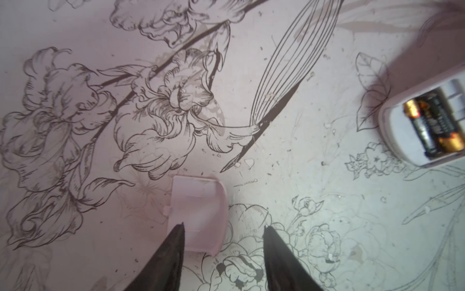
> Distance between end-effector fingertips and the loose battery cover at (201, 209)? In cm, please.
3.3
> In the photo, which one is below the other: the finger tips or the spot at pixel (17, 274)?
the spot at pixel (17, 274)
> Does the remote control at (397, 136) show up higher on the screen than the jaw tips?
yes
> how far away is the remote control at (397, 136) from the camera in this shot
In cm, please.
12.1
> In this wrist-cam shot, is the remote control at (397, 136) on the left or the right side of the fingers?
right
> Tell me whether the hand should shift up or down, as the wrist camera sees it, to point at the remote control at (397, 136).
up
